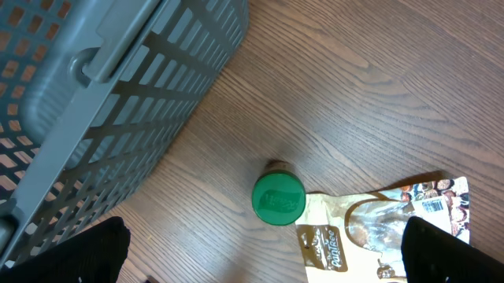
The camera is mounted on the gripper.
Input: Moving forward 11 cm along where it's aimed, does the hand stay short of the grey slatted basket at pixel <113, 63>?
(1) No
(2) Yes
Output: 1
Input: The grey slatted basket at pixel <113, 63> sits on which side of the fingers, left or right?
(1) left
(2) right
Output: 1
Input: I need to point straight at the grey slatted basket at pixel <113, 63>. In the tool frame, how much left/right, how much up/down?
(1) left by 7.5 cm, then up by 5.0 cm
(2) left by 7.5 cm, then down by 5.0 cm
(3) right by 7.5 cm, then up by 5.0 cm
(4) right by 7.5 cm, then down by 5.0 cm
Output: 1
